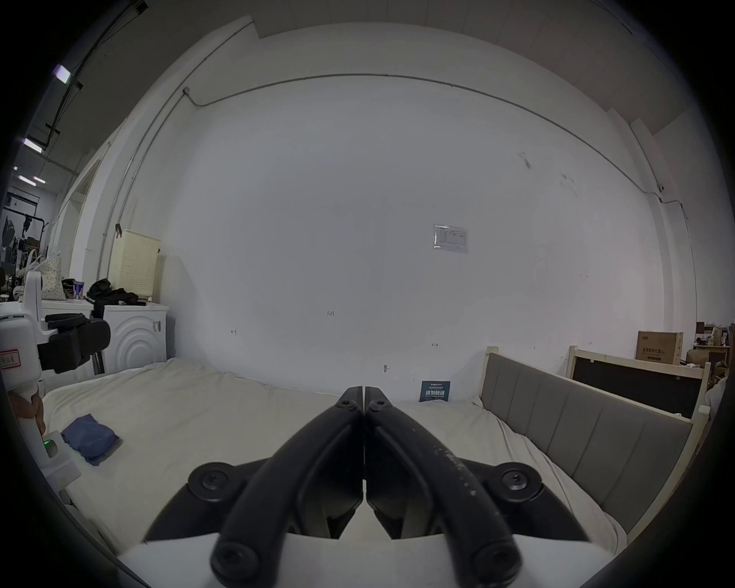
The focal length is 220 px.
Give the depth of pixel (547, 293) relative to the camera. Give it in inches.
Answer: That's 47.0 inches.
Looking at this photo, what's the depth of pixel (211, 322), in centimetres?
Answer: Pixel (211, 322) sits about 123.5 centimetres away.
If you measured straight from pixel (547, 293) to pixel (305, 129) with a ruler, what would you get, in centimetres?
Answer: The distance is about 213.1 centimetres.
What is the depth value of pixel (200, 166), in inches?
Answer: Maybe 52.9 inches.
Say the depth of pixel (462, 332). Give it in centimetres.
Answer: 119.1 centimetres from the camera.
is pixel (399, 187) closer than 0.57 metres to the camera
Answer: Nope
